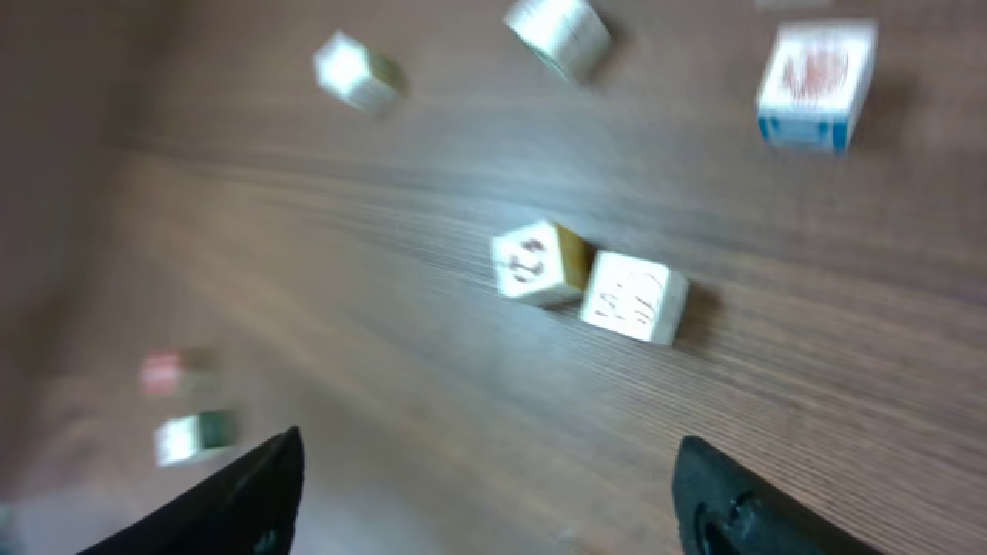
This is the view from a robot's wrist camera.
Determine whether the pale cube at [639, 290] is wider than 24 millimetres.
yep
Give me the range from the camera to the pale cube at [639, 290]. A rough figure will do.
20 centimetres
